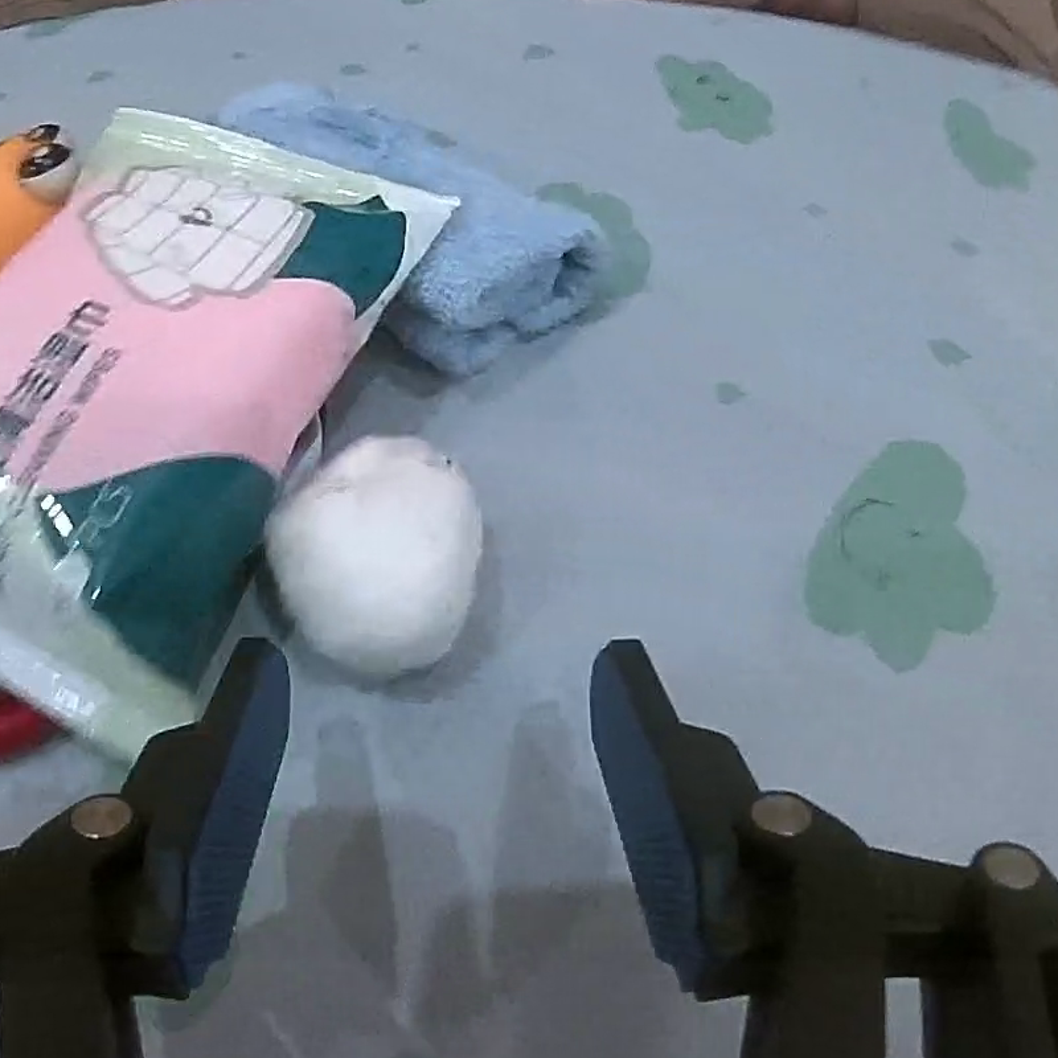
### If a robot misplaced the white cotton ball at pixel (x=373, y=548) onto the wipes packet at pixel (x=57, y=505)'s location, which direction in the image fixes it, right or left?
right

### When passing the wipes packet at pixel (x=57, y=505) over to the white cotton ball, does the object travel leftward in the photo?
no

